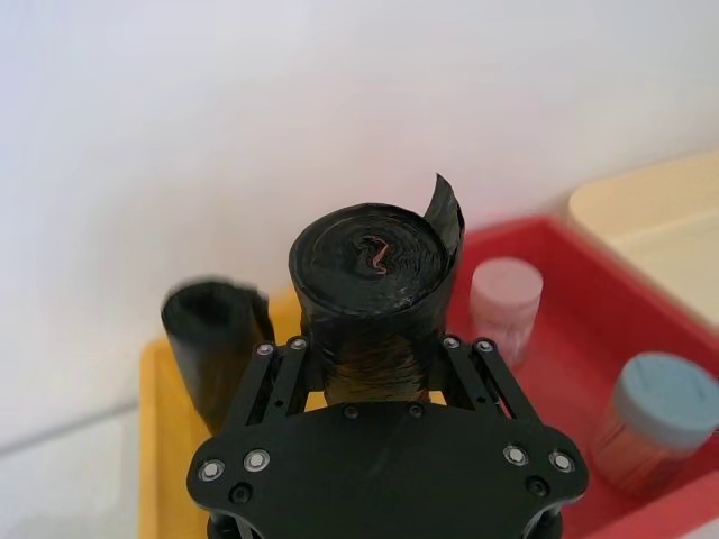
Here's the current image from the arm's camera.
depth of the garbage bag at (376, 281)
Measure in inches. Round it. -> around 5 in
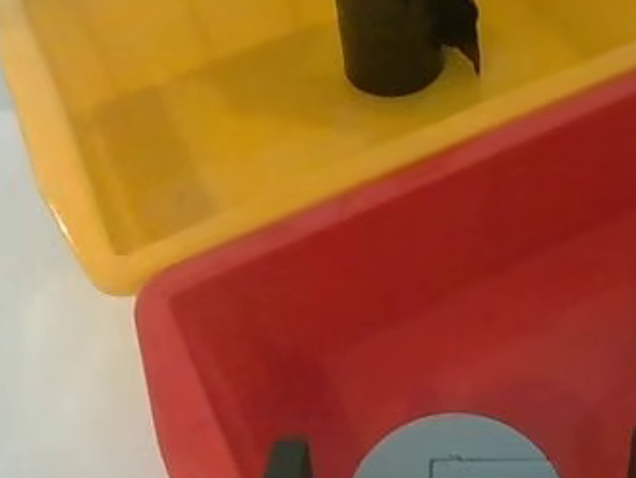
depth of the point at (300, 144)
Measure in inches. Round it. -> around 14 in
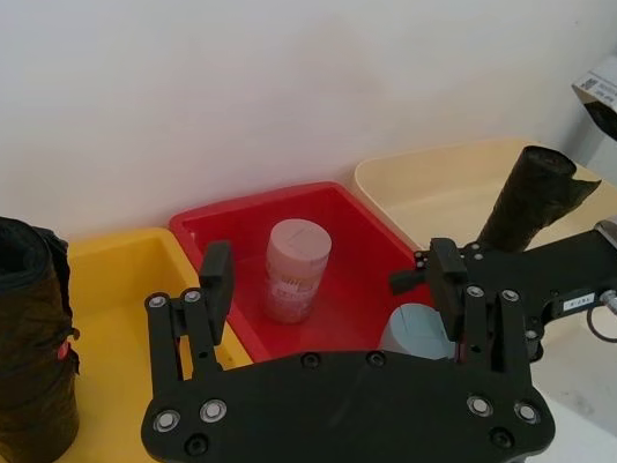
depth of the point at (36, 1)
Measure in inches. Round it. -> around 9 in
